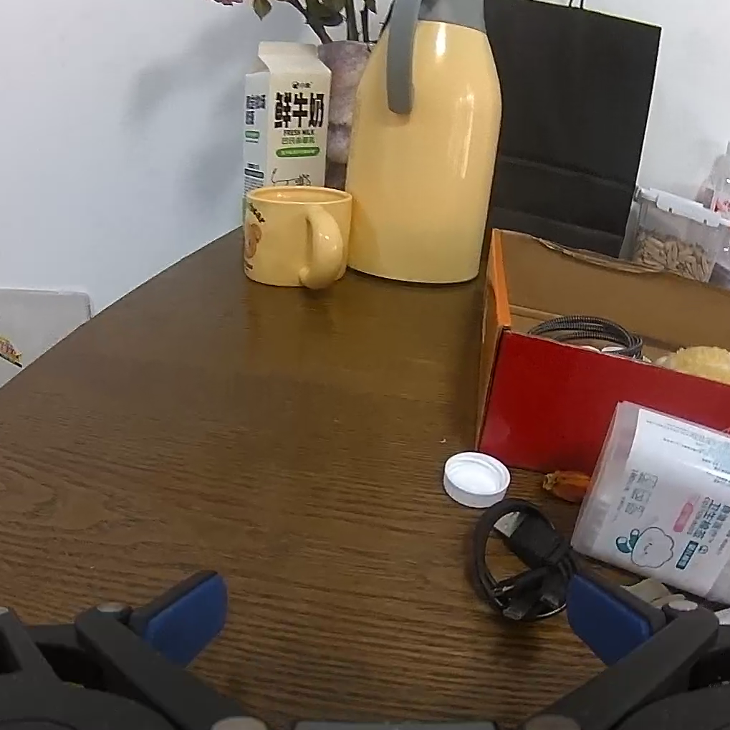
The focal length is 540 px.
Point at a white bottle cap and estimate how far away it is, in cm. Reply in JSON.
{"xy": [478, 479], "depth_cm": 24.0}
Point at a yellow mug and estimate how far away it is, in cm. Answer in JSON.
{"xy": [295, 231], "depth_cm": 41.3}
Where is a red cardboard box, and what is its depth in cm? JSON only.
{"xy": [574, 395], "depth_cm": 23.2}
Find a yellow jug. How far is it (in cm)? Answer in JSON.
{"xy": [427, 107], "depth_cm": 39.1}
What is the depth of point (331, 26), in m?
0.462
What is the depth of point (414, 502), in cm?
23.8
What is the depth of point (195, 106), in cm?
62.9
